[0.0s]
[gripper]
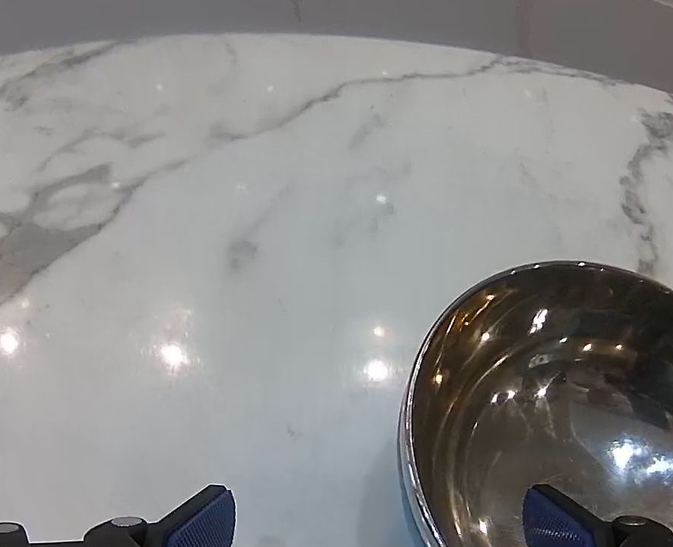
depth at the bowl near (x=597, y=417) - 16.4 centimetres
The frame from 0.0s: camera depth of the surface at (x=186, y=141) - 34.1 centimetres
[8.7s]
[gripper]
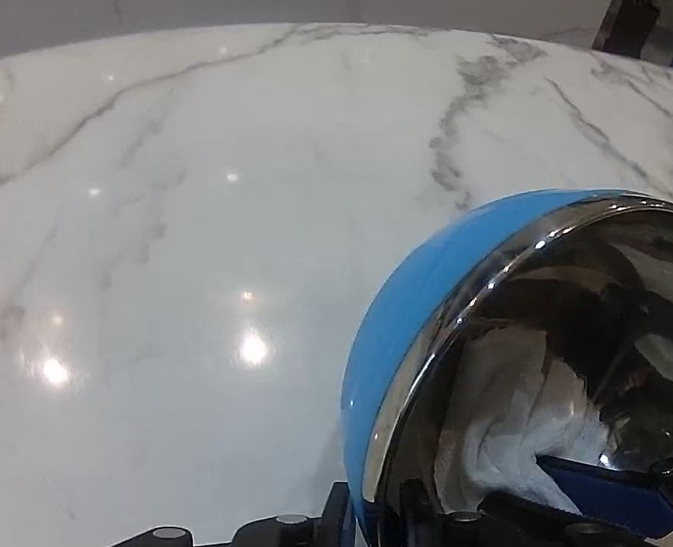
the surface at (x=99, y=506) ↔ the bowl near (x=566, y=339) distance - 16.8 centimetres
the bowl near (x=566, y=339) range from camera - 16.6 centimetres
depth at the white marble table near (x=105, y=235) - 25.8 centimetres
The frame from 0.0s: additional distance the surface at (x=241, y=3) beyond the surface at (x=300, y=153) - 95.7 centimetres
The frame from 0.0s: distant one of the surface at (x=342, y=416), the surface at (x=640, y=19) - the surface at (x=640, y=19)
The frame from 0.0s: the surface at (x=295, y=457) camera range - 20.0 centimetres
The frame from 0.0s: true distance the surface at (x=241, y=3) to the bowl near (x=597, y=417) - 138.1 centimetres
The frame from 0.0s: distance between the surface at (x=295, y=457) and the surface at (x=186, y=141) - 22.2 centimetres
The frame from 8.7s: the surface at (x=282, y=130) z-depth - 32.7 centimetres
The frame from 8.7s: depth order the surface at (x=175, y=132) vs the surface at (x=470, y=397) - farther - the surface at (x=175, y=132)
